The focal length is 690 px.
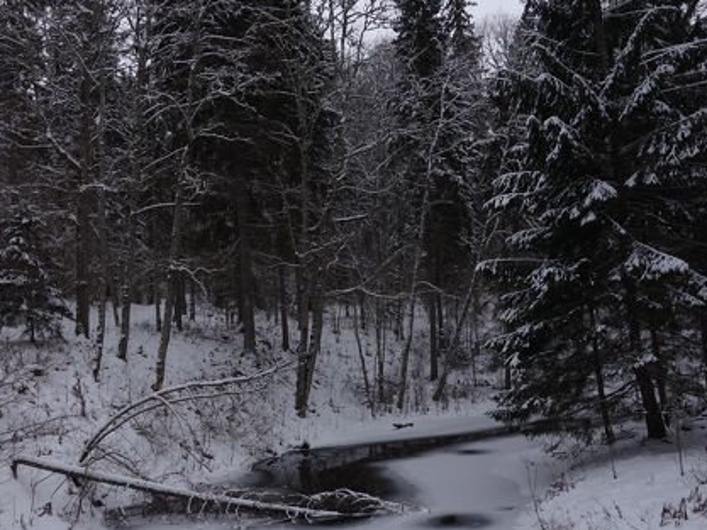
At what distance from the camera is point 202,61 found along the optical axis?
20.5 m

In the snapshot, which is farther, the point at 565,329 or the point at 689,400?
the point at 689,400

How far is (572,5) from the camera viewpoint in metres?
13.5

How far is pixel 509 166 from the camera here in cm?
1698

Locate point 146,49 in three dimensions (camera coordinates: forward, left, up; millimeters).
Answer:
(17235, 5221, 5417)

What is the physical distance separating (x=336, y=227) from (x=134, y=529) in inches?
613

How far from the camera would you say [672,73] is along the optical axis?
39.5 ft

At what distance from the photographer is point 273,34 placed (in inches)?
812

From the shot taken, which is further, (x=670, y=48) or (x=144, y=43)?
(x=144, y=43)

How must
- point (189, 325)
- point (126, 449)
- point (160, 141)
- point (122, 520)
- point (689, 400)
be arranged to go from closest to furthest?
point (122, 520)
point (126, 449)
point (689, 400)
point (160, 141)
point (189, 325)

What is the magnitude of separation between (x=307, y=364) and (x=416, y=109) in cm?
1011

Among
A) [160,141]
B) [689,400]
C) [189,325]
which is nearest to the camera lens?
[689,400]

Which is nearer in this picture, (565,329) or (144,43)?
(565,329)

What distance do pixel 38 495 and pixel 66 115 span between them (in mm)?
12281

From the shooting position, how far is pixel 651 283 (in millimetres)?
12004

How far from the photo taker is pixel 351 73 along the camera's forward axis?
22731 mm

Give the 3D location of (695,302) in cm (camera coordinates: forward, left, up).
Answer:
(1141, -550, -61)

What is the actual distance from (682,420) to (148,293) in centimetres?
2940

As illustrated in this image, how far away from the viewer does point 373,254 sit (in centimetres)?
3188

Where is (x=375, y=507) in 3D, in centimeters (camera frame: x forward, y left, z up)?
(1185, -37, -419)

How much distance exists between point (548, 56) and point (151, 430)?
1037 centimetres

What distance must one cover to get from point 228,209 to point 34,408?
1070cm

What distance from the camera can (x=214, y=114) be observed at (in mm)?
20632
